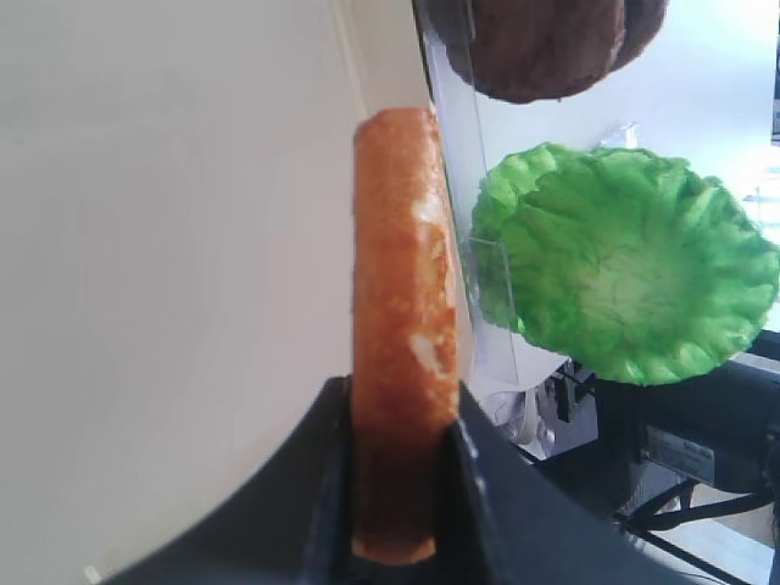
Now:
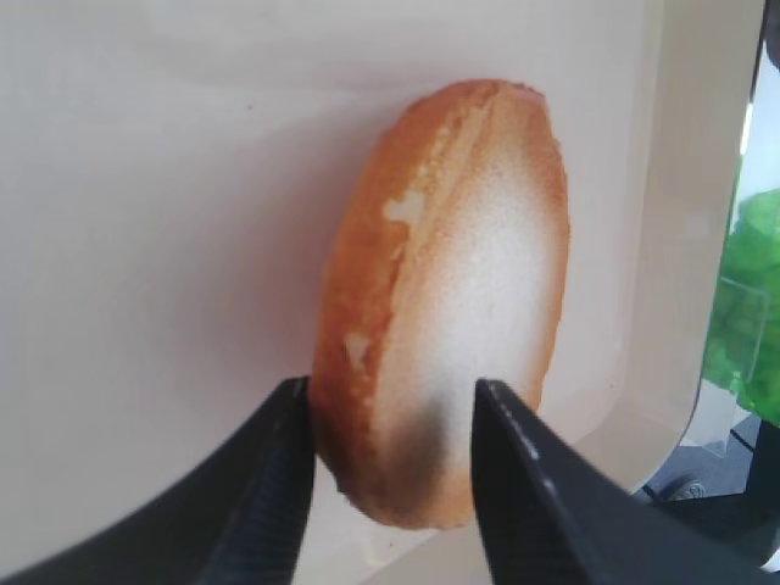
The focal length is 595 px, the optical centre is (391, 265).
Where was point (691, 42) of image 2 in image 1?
[385, 62]
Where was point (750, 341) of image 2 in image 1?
[506, 285]
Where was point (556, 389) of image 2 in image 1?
hidden
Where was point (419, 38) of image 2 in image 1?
[151, 77]
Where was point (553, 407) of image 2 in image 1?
hidden
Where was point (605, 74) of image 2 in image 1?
[324, 92]
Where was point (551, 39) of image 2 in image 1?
[267, 70]
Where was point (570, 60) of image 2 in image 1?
[289, 84]
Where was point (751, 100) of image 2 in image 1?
[433, 98]
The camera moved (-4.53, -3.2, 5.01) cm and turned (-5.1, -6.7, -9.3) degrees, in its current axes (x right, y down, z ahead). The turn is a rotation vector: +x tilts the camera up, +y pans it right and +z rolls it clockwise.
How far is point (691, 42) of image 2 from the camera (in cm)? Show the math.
Same point in image 1: (385, 62)
Lens distortion: small
Without the rotation = (385, 62) rotated by (5.1, 6.7, 9.3) degrees = (495, 6)
Parallax in x = 495 - 691 = -196 px
Pixels from centre = 495 - 391 = 104 px
Depth = (focal length × move right - pixels from centre × move ahead) / parallax = (595 × (-4.53) - 104 × 5.01) / (-196) = (-2695.35 - 521.04) / (-196) = -3216.39 / (-196) = 16.4 cm
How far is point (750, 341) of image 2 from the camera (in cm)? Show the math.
Same point in image 1: (506, 285)
Lens distortion: small
Without the rotation = (506, 285) rotated by (5.1, 6.7, 9.3) degrees = (579, 257)
Parallax in x = 579 - 750 = -171 px
Pixels from centre = 579 - 391 = 188 px
Depth = (focal length × move right - pixels from centre × move ahead) / parallax = (595 × (-4.53) - 188 × 5.01) / (-171) = (-2695.35 - 941.88) / (-171) = -3637.23 / (-171) = 21.3 cm
